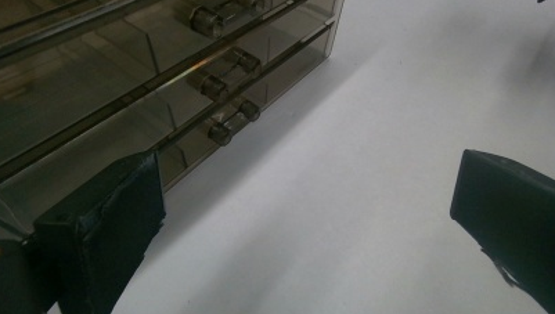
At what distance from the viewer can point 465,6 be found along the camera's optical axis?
32.1 centimetres

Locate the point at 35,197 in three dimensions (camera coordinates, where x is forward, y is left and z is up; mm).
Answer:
(105, 86, -14)

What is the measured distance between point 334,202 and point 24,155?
14.2 centimetres

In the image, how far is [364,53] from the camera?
260 mm

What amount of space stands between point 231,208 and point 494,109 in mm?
216

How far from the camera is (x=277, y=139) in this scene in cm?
19.8

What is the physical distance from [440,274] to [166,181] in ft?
0.50

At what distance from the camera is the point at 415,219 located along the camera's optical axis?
0.570 feet

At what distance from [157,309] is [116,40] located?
0.11 metres

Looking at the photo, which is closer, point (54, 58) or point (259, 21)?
point (54, 58)

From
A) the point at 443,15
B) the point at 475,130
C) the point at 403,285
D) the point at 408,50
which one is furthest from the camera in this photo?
the point at 443,15

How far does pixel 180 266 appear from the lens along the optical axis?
0.482 feet

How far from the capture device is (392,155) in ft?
0.65

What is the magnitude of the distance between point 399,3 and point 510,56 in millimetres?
117

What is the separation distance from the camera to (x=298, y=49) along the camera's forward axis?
200 millimetres

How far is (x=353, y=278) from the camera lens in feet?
0.50

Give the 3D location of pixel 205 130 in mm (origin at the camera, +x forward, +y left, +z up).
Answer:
(167, 40, 15)

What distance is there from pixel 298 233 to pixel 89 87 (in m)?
0.12

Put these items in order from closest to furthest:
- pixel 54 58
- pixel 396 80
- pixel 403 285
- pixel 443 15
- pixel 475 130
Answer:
pixel 54 58
pixel 403 285
pixel 475 130
pixel 396 80
pixel 443 15

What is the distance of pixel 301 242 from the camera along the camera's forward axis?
159 mm

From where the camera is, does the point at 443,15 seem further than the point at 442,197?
Yes

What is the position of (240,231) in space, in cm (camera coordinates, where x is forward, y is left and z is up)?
(16.0, 2.0, -4.0)
